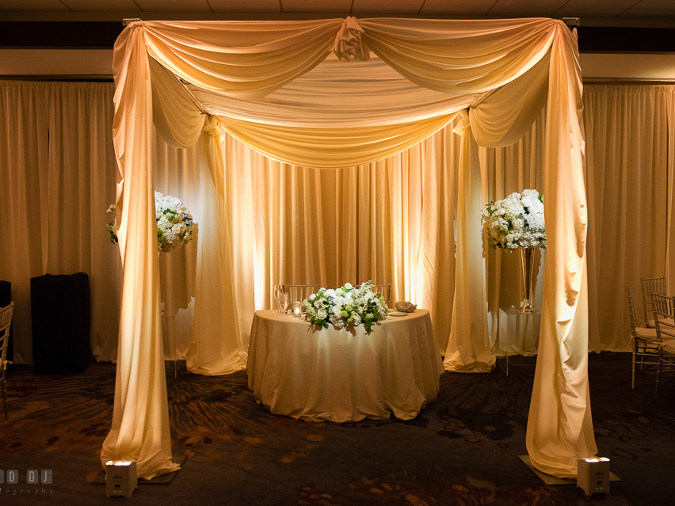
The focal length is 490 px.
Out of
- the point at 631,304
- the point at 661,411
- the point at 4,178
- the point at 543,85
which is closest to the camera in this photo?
the point at 543,85

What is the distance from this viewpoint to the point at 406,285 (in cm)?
655

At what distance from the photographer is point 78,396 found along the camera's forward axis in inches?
194

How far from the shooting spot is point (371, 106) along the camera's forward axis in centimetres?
458

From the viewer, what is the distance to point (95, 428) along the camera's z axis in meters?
4.07

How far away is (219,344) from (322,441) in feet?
8.14

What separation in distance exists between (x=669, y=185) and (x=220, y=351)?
6.33m

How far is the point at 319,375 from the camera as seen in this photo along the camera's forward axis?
4.10 meters

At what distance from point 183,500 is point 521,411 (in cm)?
292

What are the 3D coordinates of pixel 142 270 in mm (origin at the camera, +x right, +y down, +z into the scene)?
(-1221, 109, 3087)

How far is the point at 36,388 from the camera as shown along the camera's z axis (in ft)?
17.2

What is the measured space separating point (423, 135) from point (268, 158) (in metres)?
1.96

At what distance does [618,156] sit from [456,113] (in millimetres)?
2891

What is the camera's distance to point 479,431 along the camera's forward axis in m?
3.85

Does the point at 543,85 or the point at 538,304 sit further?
the point at 538,304

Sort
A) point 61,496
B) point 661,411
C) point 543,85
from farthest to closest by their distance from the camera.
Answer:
point 661,411, point 543,85, point 61,496

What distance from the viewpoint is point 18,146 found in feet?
20.8

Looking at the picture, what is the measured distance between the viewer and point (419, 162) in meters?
6.54

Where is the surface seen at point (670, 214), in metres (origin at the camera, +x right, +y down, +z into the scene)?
(4.54, -0.52, 6.56)

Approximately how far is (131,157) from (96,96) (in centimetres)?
405

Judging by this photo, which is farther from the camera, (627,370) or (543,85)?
(627,370)

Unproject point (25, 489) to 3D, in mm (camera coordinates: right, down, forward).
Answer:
(-1938, 1474, 3085)

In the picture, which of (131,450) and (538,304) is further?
(538,304)
